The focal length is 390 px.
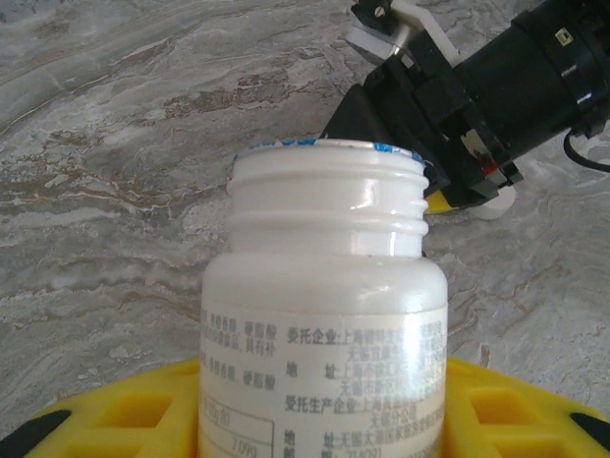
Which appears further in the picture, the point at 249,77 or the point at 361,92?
the point at 249,77

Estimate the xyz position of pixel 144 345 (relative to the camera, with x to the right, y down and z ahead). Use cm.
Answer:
(-9.5, 6.9, 22.9)

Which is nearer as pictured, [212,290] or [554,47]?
[212,290]

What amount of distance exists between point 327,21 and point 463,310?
0.343 metres

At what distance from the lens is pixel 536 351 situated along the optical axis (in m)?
0.245

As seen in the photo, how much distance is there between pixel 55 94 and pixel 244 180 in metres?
0.351

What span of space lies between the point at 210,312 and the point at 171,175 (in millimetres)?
254

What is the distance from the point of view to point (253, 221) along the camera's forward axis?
6.1 centimetres

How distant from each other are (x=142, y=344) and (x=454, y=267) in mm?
212

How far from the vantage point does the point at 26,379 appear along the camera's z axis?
8.40 inches

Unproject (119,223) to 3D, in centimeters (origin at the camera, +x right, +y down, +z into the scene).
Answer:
(-13.0, -0.4, 27.0)

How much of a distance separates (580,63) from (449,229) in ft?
0.503

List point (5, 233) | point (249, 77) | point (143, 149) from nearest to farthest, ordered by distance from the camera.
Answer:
point (5, 233) → point (143, 149) → point (249, 77)

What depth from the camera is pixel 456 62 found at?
191mm

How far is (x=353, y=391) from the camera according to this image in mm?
54

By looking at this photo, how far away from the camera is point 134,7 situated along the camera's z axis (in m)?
0.408

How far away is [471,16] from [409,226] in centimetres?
51.0

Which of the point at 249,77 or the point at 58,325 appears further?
the point at 249,77

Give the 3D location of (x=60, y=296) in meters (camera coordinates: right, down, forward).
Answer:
(-0.152, 0.042, 0.239)

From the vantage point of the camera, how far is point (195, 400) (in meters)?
0.068

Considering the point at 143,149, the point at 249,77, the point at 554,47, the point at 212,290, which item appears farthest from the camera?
the point at 249,77

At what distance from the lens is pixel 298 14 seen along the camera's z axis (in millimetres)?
429

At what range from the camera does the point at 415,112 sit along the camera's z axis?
0.561 ft
